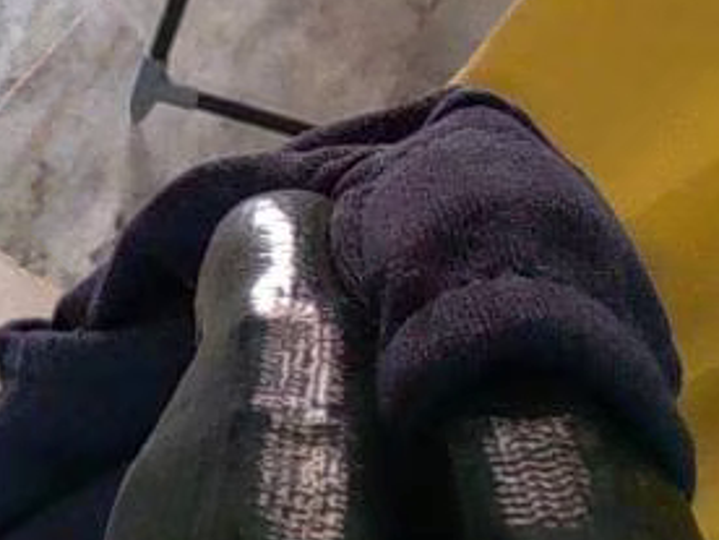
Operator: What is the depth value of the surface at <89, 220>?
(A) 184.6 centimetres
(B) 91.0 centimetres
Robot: B
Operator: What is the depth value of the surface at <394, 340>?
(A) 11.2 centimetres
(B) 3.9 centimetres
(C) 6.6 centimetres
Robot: C
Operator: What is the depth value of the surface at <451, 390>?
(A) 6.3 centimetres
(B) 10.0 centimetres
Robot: A
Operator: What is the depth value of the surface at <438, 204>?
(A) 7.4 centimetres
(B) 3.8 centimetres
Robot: A
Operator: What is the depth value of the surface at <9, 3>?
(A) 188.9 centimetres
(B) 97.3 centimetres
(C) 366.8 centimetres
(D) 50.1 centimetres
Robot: B
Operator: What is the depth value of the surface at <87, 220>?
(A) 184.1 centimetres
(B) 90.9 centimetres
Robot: B
